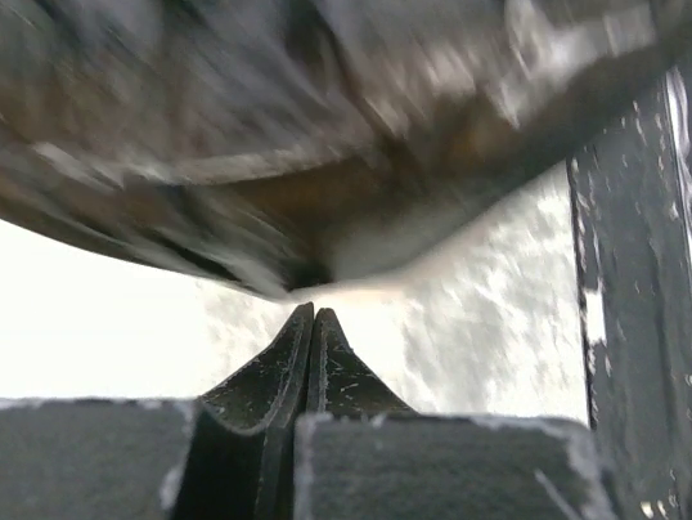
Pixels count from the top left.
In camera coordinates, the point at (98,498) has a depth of 30 millimeters.
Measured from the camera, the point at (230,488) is 48 millimeters away.
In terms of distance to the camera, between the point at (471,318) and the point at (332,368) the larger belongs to the point at (471,318).
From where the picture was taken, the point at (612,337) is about 298 millimeters away.
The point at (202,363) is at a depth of 323 millimeters.
